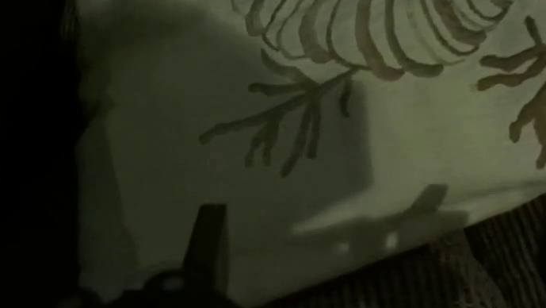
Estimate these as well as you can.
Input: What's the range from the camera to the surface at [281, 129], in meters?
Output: 0.234 meters
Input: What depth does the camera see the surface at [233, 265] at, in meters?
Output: 0.228 meters
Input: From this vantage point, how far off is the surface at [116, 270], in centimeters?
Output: 23.8 centimeters
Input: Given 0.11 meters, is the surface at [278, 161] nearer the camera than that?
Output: No
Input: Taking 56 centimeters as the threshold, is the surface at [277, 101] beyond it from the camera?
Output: No
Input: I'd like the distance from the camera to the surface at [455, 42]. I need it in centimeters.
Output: 22.7 centimeters
